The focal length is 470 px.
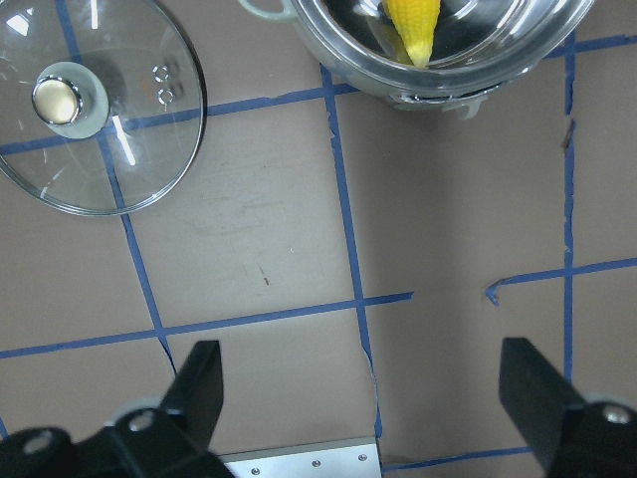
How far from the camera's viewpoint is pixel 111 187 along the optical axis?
500mm

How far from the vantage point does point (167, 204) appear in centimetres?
50.6

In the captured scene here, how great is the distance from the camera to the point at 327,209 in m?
0.507

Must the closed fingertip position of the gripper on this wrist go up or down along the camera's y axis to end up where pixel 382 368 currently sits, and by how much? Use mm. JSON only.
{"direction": "down", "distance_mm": 122}

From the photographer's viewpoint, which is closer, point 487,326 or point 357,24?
point 357,24

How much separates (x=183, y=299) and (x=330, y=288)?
172 mm

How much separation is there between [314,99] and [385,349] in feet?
0.988

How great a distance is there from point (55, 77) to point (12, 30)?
9.2cm

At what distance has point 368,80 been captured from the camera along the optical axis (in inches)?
13.72

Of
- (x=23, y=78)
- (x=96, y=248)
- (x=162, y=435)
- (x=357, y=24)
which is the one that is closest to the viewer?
(x=162, y=435)

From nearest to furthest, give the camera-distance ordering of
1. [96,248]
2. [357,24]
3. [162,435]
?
1. [162,435]
2. [357,24]
3. [96,248]

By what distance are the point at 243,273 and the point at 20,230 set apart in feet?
0.822

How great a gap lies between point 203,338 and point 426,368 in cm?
27.3

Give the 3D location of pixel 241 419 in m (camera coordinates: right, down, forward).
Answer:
(-0.109, 0.233, 0.595)

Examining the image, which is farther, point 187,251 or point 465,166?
point 187,251

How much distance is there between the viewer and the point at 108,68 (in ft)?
1.516

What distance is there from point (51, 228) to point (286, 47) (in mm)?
324

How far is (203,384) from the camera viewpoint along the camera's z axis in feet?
0.401

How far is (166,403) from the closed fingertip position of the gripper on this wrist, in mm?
70

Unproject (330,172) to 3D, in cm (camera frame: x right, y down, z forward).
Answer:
(0.4, -6.9, 49.4)

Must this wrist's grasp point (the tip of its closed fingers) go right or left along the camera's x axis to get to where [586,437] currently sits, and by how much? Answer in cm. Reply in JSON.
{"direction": "right", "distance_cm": 4.1}

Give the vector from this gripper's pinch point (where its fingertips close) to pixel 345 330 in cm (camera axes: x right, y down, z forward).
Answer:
(1.1, 7.2, 39.5)

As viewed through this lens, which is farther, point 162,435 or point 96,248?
point 96,248

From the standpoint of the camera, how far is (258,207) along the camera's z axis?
50.7 centimetres

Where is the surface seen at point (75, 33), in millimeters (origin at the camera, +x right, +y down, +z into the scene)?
(-245, -199, 452)

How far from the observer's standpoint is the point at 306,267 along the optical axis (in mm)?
529

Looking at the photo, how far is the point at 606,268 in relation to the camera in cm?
52.7
